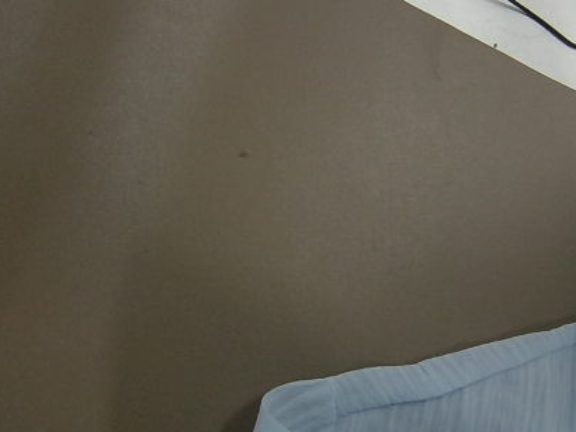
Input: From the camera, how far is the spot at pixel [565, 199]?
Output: about 0.337 meters
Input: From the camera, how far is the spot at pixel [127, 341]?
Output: about 0.241 meters
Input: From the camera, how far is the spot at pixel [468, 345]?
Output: about 0.294 meters
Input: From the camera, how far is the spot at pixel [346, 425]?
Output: about 0.262 meters
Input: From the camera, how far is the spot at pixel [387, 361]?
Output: about 0.278 meters
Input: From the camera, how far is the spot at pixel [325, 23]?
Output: about 0.310 meters
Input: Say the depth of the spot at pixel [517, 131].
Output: about 0.337 meters
